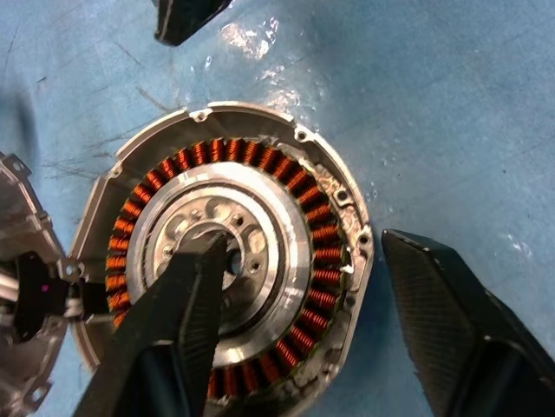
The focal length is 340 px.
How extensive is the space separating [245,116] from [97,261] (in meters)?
0.068

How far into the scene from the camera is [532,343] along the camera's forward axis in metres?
0.060

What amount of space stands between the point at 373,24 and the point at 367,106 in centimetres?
3.1

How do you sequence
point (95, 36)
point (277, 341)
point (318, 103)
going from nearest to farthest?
point (277, 341), point (318, 103), point (95, 36)

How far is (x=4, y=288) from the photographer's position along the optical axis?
3.35 inches

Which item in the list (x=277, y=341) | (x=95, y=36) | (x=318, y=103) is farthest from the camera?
(x=95, y=36)

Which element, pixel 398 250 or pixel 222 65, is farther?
pixel 222 65

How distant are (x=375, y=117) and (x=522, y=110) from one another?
4.3 centimetres

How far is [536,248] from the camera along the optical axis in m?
0.092

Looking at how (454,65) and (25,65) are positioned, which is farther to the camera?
(25,65)

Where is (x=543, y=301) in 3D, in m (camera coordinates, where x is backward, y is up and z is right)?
(-0.088, -0.024, 0.069)

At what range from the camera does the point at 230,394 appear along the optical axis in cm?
9.2

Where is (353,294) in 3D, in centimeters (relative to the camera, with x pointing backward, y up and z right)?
(-9.1, -2.3, 2.0)

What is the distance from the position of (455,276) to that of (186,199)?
7.6 cm

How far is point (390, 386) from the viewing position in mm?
95

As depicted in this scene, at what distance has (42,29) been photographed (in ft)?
0.555

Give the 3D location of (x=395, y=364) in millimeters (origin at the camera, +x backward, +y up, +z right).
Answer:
(-96, -43, 33)

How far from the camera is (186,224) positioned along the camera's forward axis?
10.4cm

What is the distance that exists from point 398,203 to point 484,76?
4.9cm

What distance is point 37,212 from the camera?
3.94 inches

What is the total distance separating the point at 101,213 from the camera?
112 mm

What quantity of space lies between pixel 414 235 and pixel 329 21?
0.083 metres
